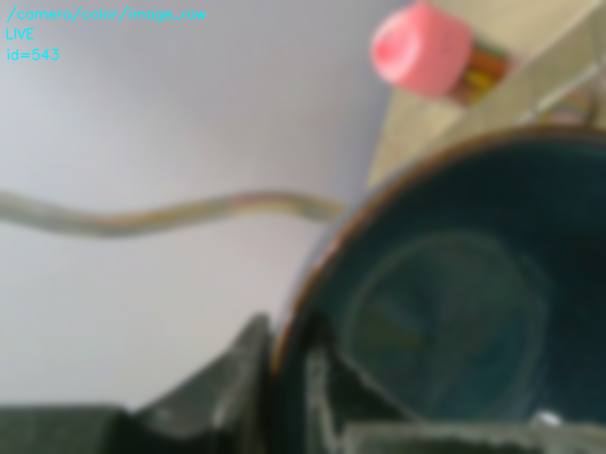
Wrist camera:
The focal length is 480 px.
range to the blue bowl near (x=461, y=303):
7 inches
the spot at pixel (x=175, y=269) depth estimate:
21 inches
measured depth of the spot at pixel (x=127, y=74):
20 inches
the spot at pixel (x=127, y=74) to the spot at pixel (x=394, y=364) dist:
17 inches
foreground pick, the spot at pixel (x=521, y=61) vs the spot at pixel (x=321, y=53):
the spot at pixel (x=521, y=61)
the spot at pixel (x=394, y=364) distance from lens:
7 inches
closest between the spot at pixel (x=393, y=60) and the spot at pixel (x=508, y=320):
the spot at pixel (x=508, y=320)
